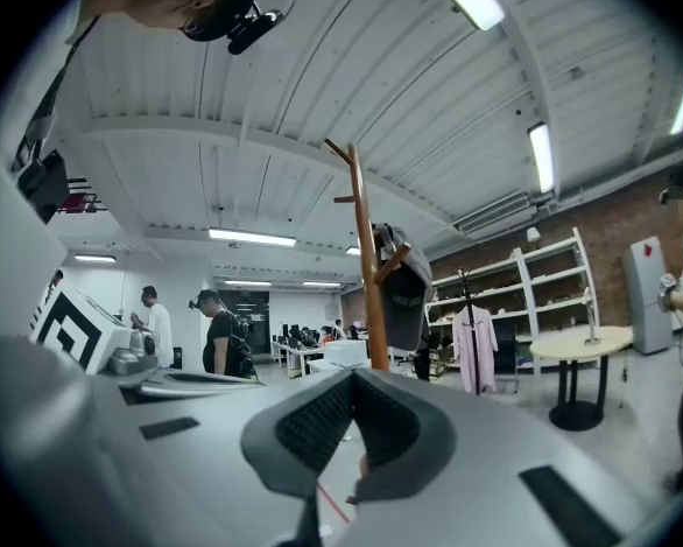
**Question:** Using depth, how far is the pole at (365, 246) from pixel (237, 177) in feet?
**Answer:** 6.3 ft.

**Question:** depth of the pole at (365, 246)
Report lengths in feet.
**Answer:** 1.1 ft.

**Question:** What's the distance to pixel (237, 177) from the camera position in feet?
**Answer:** 5.2 ft.

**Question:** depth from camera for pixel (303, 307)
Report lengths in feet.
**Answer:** 14.8 ft.

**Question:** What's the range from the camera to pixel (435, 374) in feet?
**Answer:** 8.8 ft.

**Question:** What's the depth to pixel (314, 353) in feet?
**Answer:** 10.6 ft.

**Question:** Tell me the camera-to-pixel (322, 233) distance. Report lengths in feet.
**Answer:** 10.3 ft.

